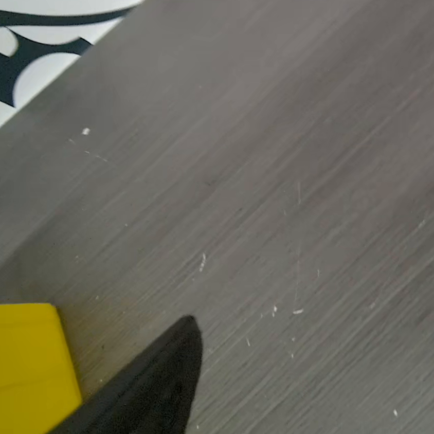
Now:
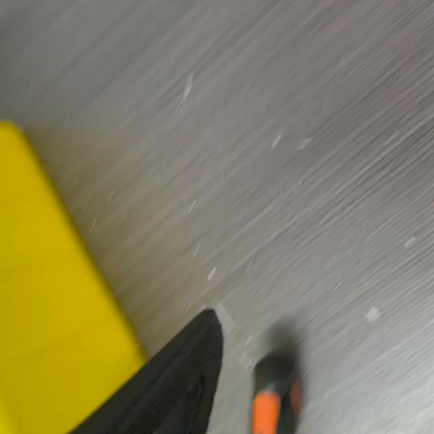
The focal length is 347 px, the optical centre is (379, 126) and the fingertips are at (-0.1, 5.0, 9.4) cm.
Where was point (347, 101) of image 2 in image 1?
[336, 269]
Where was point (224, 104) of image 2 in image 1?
[232, 276]
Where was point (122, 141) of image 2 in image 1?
[142, 314]
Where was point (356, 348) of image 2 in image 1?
out of view
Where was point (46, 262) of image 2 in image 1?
out of view
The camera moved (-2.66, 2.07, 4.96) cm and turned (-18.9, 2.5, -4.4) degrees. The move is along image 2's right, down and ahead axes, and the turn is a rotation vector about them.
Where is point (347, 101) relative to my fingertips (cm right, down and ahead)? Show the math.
Match in image 1: (336, 269)
Lens distortion: small, but non-square pixels can throw off triangulation
Depth by eye ~ 20.3 cm
Right of the camera = (x - centre x) * depth / focal length = (347 - 379) * 20.3 / 347 = -1.9 cm
Down from the camera = (y - centre y) * depth / focal length = (101 - 126) * 20.3 / 347 = -1.5 cm
Offset = (right, down, depth) - fingertips = (-1.9, -1.5, 20.3) - (-0.1, 5.0, 9.4) = (-1.8, -6.5, 10.9) cm
Between the fingers? no
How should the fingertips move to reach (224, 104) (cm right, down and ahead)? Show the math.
Match in image 1: (232, 276)
Lens distortion: small, but non-square pixels can throw off triangulation
Depth by eye ~ 22.2 cm
Right of the camera = (x - centre x) * depth / focal length = (224 - 379) * 22.2 / 347 = -9.9 cm
Down from the camera = (y - centre y) * depth / focal length = (104 - 126) * 22.2 / 347 = -1.4 cm
Offset = (right, down, depth) - fingertips = (-9.9, -1.4, 22.2) - (-0.1, 5.0, 9.4) = (-9.8, -6.4, 12.8) cm
Between the fingers? no
